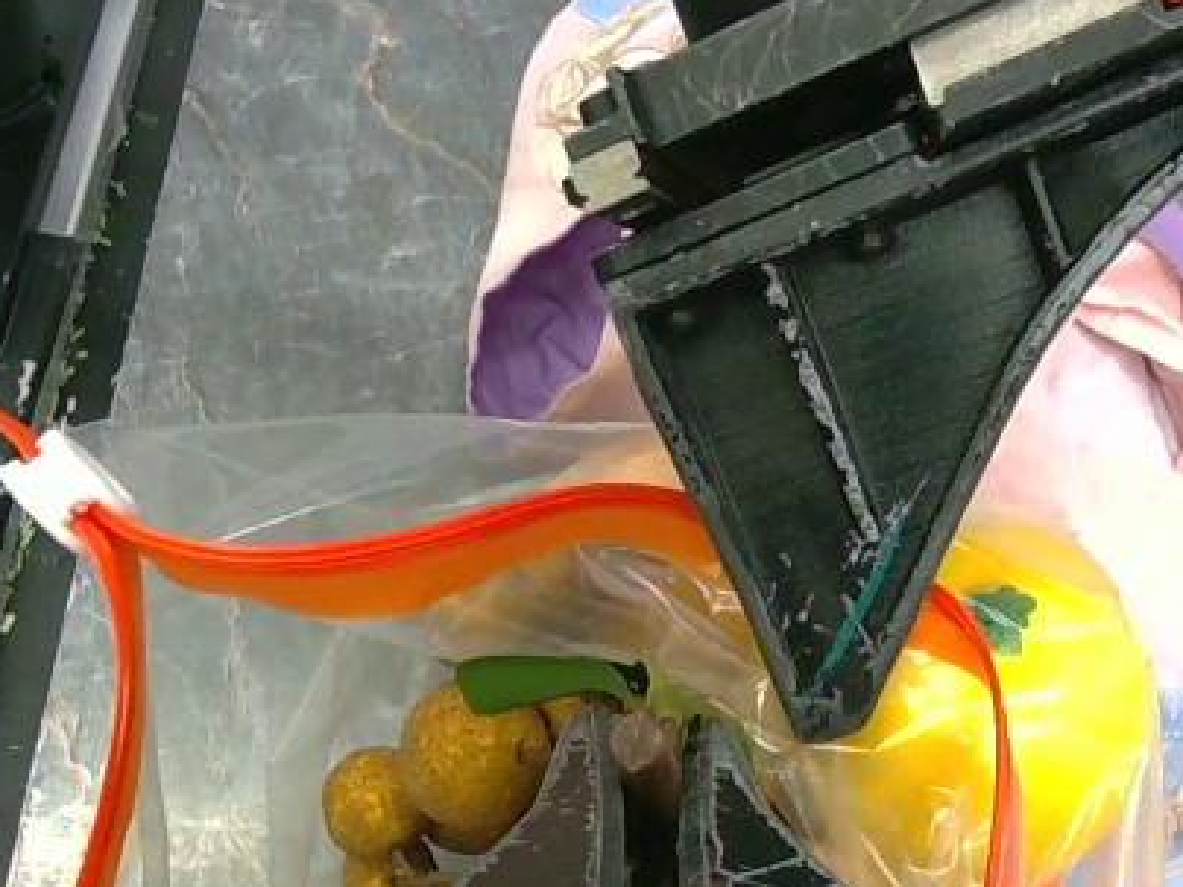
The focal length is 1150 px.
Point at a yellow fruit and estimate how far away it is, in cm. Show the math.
Position in the image: (469, 765)
Opposite edges: (442, 847), (485, 717)
Size in the image = sqrt((485 - 442)^2 + (847 - 717)^2) = 137 px
Actual size ≈ 2.4 cm
Depth = focal length * actual size / size in the image = 1150 * 2.4 / 137 = 20.1 cm
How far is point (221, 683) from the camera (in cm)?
29.7
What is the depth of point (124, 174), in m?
0.36
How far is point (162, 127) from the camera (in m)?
0.38
